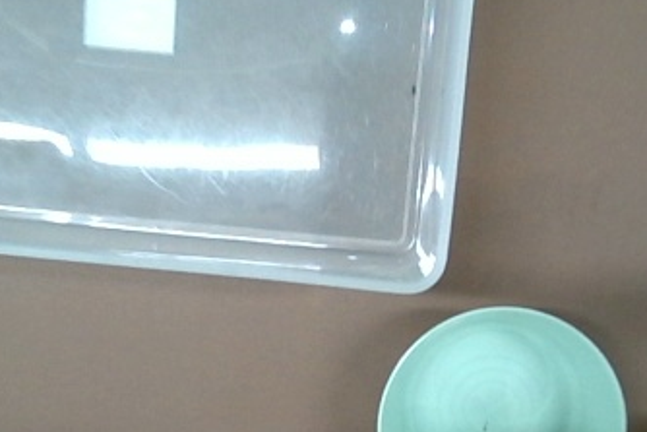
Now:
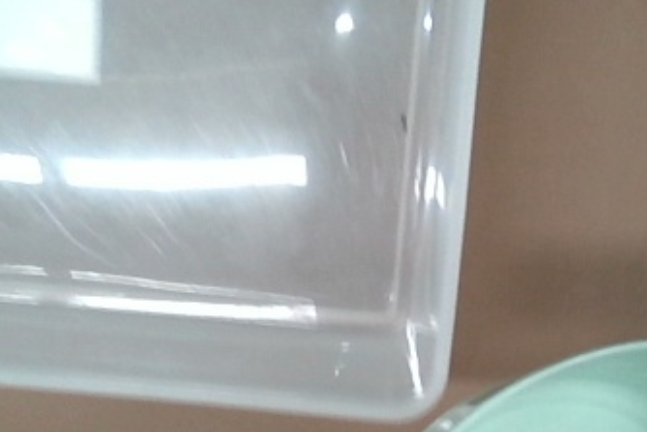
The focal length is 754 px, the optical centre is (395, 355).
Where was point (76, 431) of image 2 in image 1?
[151, 333]
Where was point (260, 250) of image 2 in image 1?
[299, 190]
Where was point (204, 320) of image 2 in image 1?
[254, 244]
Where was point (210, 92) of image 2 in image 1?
[262, 65]
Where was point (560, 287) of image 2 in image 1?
[534, 221]
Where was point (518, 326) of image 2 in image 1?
[500, 251]
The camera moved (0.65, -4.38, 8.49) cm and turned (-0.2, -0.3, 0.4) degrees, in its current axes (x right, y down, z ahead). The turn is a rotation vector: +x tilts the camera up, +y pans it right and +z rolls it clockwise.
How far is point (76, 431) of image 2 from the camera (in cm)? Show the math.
Match in image 1: (151, 333)
Lens distortion: small
Without the rotation = (151, 333) rotated by (0.2, 0.3, -0.4) degrees = (155, 332)
Shift in y = 332 - 431 = -99 px
Pixels from centre = 332 - 355 = -23 px
Depth = (focal length × move down - pixels from centre × move ahead) / shift = (754 × (-4.38) - (-23) × 8.49) / (-99) = (-3302.52 - (-195.27)) / (-99) = -3107.25 / (-99) = 31.4 cm
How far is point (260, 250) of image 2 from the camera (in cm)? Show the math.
Match in image 1: (299, 190)
Lens distortion: small
Without the rotation = (299, 190) rotated by (0.2, 0.3, -0.4) degrees = (302, 188)
Shift in y = 188 - 250 = -62 px
Pixels from centre = 188 - 355 = -167 px
Depth = (focal length × move down - pixels from centre × move ahead) / shift = (754 × (-4.38) - (-167) × 8.49) / (-62) = (-3302.52 - (-1417.83)) / (-62) = -1884.69 / (-62) = 30.4 cm
